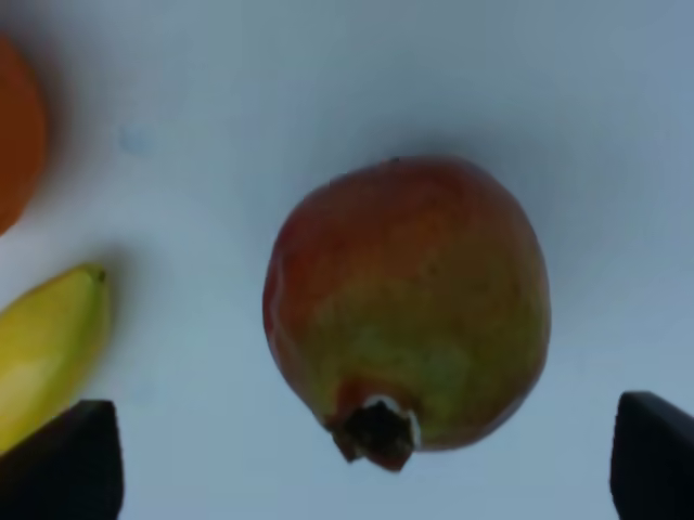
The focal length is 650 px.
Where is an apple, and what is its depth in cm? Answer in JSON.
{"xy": [407, 304], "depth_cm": 15.2}
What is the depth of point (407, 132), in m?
0.219
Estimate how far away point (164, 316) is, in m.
0.240
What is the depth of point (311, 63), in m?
0.214
